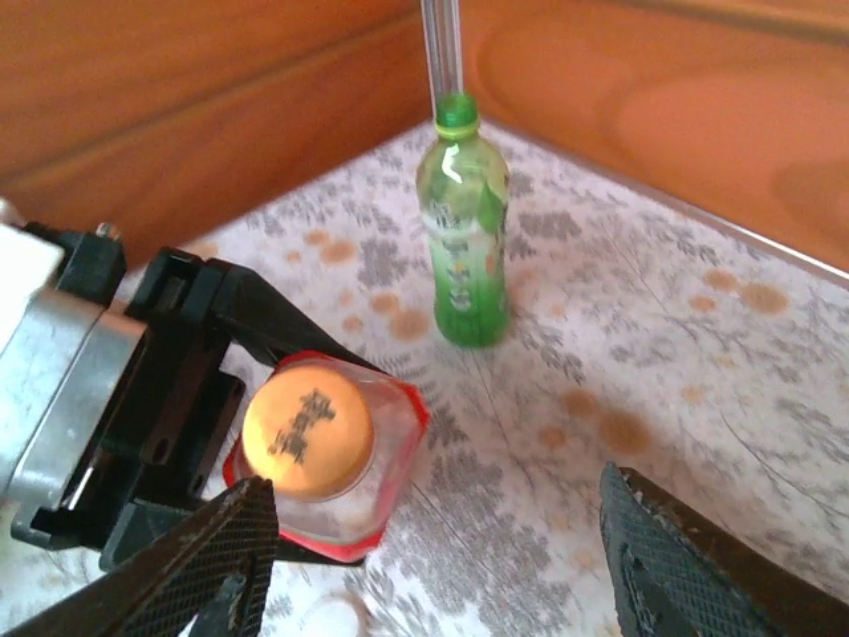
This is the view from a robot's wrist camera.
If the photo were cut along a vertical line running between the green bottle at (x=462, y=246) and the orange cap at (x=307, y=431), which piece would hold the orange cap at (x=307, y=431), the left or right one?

left

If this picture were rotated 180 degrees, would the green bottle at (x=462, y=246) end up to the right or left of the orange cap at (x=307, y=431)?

left

